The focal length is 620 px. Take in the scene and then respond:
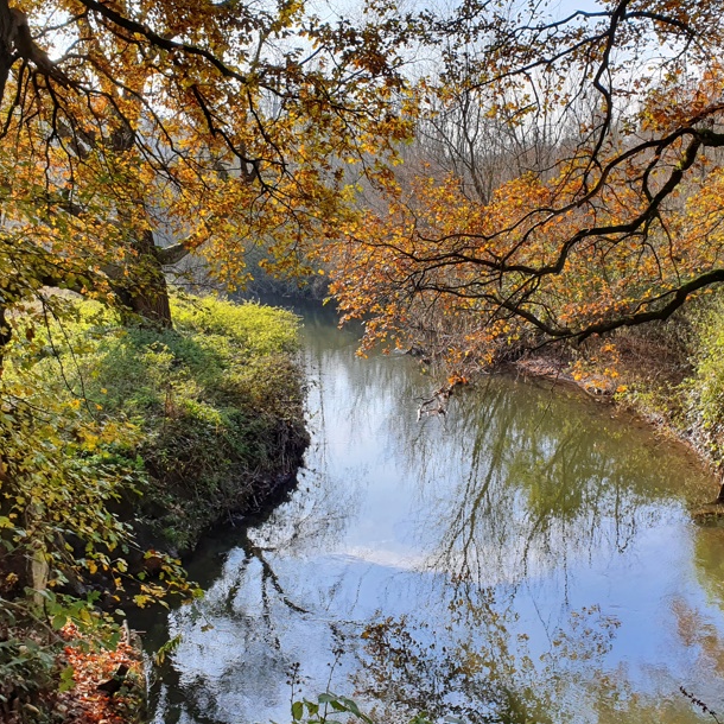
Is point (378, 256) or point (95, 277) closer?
point (95, 277)

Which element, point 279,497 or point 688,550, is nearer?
point 688,550

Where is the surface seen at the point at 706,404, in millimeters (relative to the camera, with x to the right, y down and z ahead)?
(4858, 595, 8468)

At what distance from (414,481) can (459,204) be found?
4541 mm

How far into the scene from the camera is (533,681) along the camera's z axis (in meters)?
5.01

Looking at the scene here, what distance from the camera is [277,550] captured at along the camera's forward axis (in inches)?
294

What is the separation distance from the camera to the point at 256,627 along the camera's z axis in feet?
19.1

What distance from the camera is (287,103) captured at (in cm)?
501

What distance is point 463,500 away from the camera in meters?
9.15

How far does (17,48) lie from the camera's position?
15.6 ft

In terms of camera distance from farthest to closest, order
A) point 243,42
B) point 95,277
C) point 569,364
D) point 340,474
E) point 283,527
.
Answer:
point 569,364 > point 340,474 > point 283,527 > point 243,42 > point 95,277

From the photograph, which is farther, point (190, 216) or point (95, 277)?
point (190, 216)

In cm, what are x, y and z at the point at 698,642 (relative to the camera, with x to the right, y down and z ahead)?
(301, 251, 529)

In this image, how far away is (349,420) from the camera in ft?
43.0

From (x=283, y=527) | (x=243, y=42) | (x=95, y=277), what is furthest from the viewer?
(x=283, y=527)

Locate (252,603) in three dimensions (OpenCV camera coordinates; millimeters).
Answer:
(-1120, 2473, 6275)

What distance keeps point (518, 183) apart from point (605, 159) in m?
0.99

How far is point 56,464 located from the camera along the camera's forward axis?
2.73 m

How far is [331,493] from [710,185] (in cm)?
650

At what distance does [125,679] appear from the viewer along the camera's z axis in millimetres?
4124

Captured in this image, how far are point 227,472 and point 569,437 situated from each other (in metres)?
6.79

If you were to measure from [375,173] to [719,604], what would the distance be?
5.33 meters

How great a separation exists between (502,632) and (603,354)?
26.8ft
